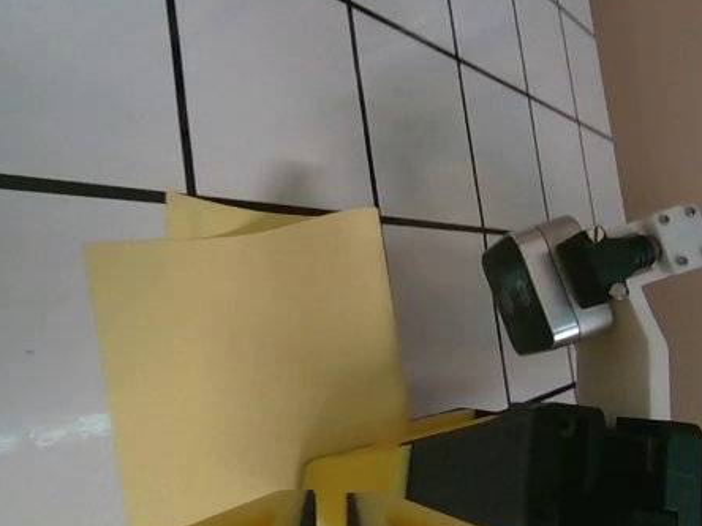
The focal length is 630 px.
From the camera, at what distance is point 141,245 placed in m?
0.178

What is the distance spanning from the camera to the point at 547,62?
0.489 m

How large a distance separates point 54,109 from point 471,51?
278mm

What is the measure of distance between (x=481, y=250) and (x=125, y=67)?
218 mm

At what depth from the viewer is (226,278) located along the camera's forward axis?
20.0 centimetres

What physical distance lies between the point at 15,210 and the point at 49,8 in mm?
59

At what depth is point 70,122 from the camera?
16.7cm

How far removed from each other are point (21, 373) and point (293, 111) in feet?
0.461

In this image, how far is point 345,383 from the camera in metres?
0.213

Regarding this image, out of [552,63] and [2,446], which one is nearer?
[2,446]

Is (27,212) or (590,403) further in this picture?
(590,403)

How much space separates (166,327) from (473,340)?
0.186 metres

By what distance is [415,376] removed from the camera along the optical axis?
27.5 centimetres

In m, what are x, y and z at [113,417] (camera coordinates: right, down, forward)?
(-0.063, 0.041, 0.161)

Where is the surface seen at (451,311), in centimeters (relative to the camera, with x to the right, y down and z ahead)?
(4.9, 2.4, 30.9)

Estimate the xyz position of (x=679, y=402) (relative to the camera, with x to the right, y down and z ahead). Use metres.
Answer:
(0.316, 0.134, 0.608)

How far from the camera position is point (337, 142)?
0.261 m

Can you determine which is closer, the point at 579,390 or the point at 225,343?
the point at 225,343

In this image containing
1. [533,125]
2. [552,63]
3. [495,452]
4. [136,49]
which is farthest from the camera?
[552,63]

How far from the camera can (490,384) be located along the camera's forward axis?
328mm

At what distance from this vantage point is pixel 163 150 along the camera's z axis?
191 mm

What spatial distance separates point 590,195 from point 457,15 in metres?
0.213

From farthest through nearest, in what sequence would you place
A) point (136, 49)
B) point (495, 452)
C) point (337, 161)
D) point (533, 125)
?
point (533, 125)
point (337, 161)
point (136, 49)
point (495, 452)
